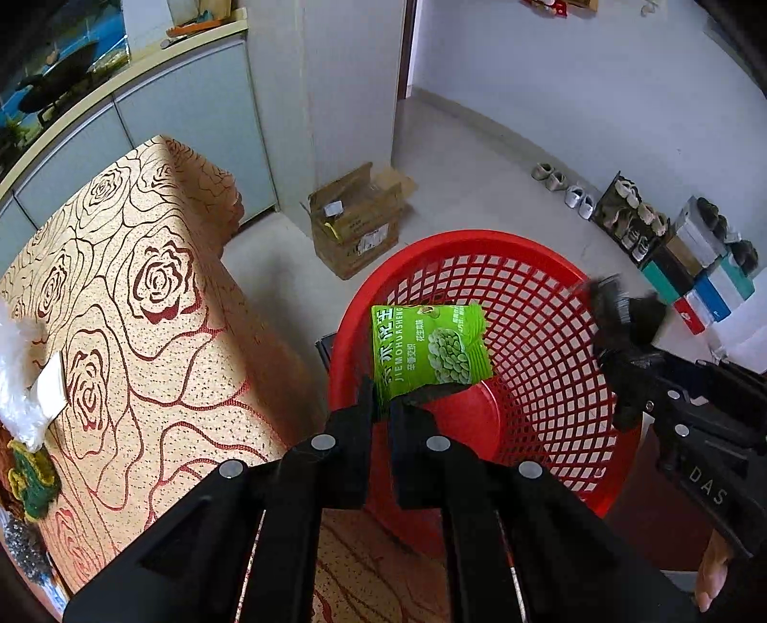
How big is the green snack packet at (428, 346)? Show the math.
Actual size ≈ 4.7 cm
Endpoints: (373, 355), (482, 339)
Size in the image = √((482 - 373)² + (355 - 339)²) = 110 px
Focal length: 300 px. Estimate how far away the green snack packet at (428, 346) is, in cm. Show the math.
Distance from the camera = focal length · actual size / size in the image = 300 · 4.7 / 110 = 12.8 cm
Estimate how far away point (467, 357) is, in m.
0.116
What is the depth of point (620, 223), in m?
1.099
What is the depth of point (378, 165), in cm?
89.5
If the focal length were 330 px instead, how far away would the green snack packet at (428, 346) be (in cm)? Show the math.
Distance from the camera = focal length · actual size / size in the image = 330 · 4.7 / 110 = 14.1 cm
